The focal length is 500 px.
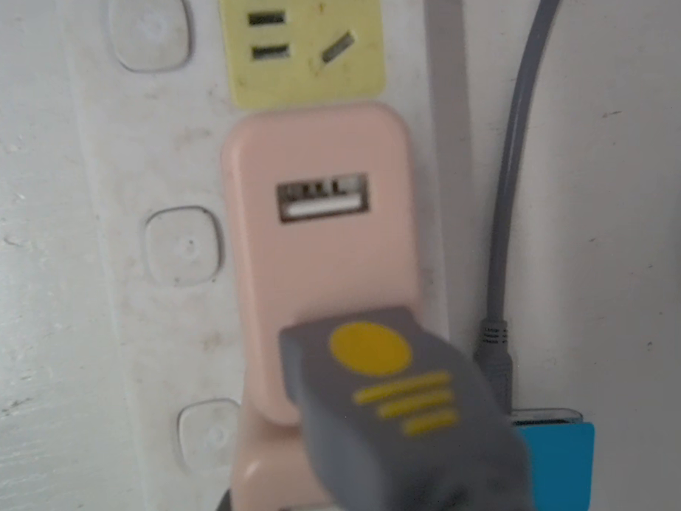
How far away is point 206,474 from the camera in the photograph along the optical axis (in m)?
0.118

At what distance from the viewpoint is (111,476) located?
14.5cm

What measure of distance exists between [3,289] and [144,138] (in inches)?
2.60

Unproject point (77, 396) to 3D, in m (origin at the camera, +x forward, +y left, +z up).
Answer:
(0.139, 0.077, -0.038)

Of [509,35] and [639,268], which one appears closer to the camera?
[509,35]

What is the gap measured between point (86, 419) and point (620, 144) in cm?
18.7

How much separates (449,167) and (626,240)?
0.069 m

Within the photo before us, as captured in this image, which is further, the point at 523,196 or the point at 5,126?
the point at 523,196

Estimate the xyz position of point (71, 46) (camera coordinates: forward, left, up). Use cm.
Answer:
(9.6, 5.6, 4.1)

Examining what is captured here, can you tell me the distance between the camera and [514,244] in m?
0.168

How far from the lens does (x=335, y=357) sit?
2.61 inches

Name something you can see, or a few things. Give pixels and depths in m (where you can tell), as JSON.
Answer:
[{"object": "pink adapters", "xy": [318, 260]}, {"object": "usb plug", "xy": [389, 381], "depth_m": 0.063}]

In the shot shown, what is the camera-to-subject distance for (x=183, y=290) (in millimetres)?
109

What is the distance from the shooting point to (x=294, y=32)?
9.6cm

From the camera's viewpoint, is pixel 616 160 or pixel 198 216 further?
pixel 616 160

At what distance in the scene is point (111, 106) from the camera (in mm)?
100

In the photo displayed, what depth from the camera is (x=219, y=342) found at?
0.371ft

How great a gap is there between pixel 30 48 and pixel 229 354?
0.295ft
